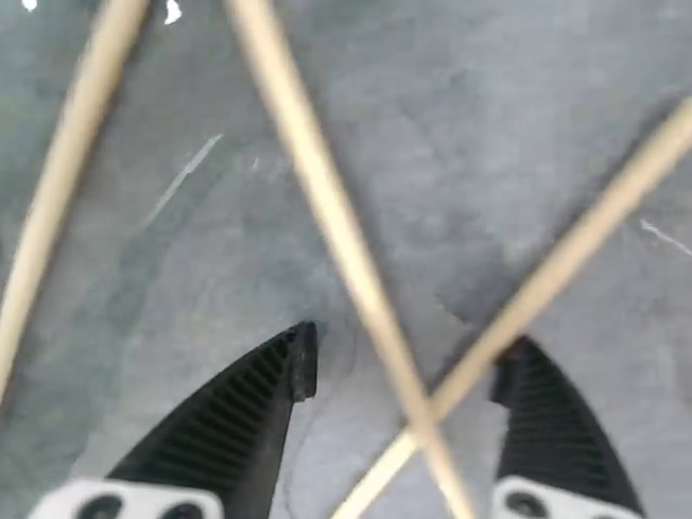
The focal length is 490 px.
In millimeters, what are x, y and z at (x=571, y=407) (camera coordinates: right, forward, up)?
(40, 92, -28)

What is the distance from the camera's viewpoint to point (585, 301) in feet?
0.369

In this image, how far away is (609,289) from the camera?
0.111 meters

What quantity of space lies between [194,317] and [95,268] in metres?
0.024

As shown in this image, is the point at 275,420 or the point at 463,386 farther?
the point at 463,386

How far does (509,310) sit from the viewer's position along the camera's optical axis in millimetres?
112

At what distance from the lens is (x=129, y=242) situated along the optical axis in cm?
10.6

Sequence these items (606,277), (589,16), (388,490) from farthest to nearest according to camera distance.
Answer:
(388,490) > (606,277) > (589,16)

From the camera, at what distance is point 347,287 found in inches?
4.37

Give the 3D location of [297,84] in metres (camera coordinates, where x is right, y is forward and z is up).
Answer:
(-0.011, 0.091, 0.033)

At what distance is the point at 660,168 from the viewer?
0.315 feet

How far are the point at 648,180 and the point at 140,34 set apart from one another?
0.329 ft

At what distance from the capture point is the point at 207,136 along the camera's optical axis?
0.096m

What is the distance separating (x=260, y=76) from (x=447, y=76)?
0.114 feet

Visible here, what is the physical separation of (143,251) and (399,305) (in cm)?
5.8

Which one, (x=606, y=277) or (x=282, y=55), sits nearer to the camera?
(x=282, y=55)

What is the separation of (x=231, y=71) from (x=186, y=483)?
72mm

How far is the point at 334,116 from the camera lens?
0.308ft

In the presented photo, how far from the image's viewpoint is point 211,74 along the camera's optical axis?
3.57 inches

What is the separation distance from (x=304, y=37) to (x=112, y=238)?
59 mm

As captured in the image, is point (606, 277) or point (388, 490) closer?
point (606, 277)

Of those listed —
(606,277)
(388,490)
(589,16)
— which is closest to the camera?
(589,16)

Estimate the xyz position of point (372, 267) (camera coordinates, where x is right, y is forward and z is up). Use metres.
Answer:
(0.004, 0.109, -0.002)
